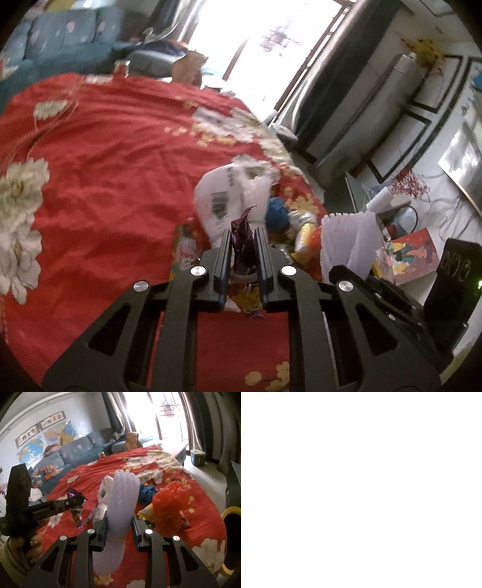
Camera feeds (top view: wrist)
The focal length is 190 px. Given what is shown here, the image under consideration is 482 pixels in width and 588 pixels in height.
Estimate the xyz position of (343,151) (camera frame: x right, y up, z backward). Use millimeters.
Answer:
(1033, 416, -1643)

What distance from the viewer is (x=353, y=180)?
1222 mm

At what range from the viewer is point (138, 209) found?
0.639 ft

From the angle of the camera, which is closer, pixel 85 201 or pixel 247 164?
pixel 85 201

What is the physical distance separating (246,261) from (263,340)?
130 mm

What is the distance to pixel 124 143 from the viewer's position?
246mm

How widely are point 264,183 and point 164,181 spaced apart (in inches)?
5.42

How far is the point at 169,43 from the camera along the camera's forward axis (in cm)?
149.2

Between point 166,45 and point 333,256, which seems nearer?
point 333,256

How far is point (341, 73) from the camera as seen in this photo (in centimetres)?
138.9

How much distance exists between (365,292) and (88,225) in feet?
0.888

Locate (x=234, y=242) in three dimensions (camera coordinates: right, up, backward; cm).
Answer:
(-0.4, -3.0, -10.6)

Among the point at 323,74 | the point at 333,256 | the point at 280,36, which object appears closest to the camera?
the point at 333,256

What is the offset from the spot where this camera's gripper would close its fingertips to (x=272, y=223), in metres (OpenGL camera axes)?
(0.047, -0.011, -0.136)

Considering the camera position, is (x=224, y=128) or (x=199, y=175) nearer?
(x=199, y=175)

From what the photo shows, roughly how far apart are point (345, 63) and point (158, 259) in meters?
2.112

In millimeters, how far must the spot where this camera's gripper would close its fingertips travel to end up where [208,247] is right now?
72

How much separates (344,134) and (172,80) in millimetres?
1631

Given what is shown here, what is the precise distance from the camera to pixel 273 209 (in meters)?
0.272

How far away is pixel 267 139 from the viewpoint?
0.511 m

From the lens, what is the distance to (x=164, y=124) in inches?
13.02

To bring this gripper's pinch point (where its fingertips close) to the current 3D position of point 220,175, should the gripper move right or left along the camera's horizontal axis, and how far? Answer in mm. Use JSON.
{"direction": "left", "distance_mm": 22}

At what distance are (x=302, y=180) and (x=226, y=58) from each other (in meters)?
2.331

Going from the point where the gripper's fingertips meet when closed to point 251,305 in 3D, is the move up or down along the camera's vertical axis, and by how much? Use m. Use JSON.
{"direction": "down", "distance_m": 0.039}

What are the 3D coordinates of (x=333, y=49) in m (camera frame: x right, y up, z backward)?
(0.902, 1.404, -1.242)

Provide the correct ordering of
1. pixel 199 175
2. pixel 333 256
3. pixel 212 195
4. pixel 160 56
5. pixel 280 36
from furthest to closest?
1. pixel 280 36
2. pixel 160 56
3. pixel 199 175
4. pixel 212 195
5. pixel 333 256

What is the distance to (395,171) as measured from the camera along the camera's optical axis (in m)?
1.164
